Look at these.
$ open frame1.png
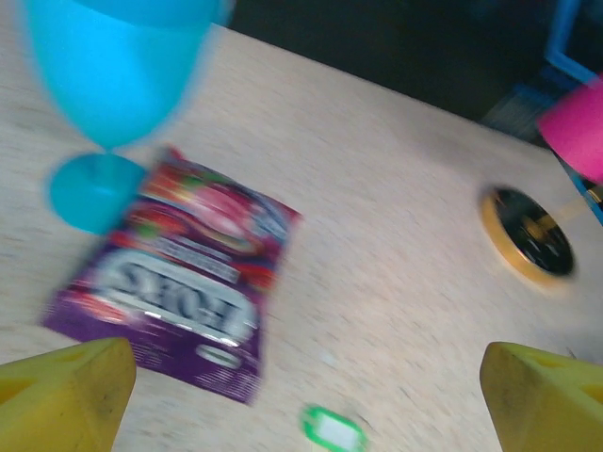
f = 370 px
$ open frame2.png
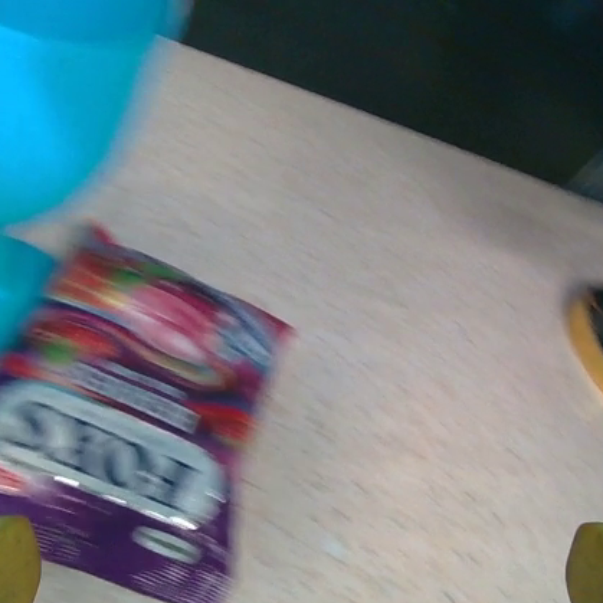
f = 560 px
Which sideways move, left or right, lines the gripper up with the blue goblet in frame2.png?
Left
